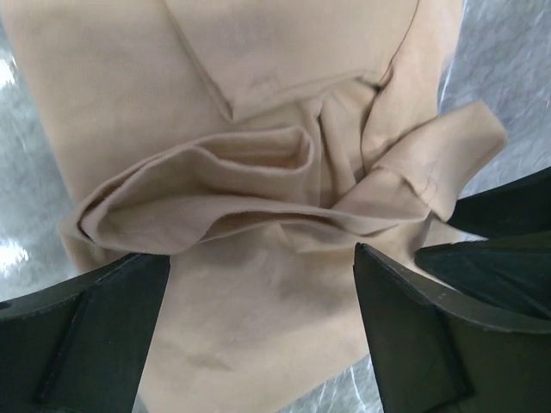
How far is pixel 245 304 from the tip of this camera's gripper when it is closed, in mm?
39

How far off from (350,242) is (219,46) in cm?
12.2

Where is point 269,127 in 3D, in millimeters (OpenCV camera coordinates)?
(-2, -39, 162)

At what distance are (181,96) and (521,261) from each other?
0.588 feet

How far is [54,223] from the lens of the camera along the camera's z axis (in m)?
0.14

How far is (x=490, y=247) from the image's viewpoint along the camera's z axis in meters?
0.17

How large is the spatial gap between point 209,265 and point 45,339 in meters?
0.10

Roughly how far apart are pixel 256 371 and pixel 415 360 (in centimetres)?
12.3

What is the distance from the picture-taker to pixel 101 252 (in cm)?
14.1

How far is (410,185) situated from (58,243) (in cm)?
18.3

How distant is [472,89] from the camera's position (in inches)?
9.93

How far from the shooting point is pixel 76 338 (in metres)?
0.08

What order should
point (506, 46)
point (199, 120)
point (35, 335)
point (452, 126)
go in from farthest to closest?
point (506, 46)
point (452, 126)
point (199, 120)
point (35, 335)

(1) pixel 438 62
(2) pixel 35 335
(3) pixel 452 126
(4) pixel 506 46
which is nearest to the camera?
(2) pixel 35 335

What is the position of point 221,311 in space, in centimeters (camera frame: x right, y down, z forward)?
(-2.6, 5.2, 16.9)

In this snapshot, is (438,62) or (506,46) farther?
(506,46)

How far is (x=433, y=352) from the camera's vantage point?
0.246 ft

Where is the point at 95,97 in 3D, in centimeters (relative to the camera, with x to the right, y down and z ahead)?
(-7.3, -4.5, 13.6)

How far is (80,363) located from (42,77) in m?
0.11

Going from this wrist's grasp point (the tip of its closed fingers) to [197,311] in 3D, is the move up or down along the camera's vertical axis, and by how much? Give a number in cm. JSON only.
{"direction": "down", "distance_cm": 3.3}

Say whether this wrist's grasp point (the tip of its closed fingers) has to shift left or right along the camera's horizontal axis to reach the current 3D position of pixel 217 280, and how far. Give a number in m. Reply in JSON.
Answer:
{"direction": "left", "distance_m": 0.022}

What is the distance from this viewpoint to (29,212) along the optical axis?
0.452 feet

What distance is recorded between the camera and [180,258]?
156 millimetres

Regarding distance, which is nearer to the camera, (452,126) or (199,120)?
(199,120)

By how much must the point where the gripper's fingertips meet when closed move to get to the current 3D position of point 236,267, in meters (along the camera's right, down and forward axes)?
(-0.013, 0.011, 0.018)

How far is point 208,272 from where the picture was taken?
16.3 centimetres
